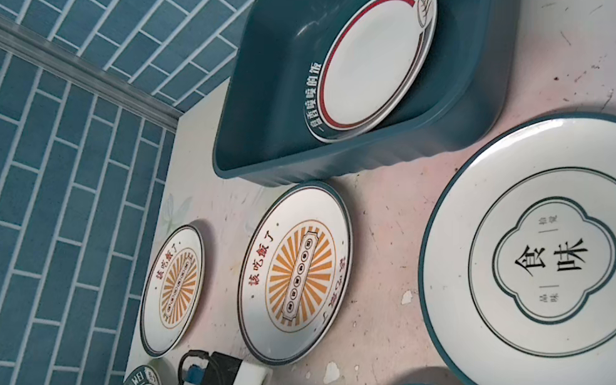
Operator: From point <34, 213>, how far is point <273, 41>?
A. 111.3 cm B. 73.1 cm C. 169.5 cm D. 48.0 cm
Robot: D. 48.0 cm
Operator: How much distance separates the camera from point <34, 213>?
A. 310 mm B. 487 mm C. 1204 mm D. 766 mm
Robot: D. 766 mm
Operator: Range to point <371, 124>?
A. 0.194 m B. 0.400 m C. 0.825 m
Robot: B. 0.400 m
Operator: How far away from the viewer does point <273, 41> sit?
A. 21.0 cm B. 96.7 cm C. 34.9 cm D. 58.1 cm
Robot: D. 58.1 cm
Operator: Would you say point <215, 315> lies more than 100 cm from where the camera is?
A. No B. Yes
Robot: A. No
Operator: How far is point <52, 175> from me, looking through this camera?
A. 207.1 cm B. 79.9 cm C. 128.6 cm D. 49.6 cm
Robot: B. 79.9 cm
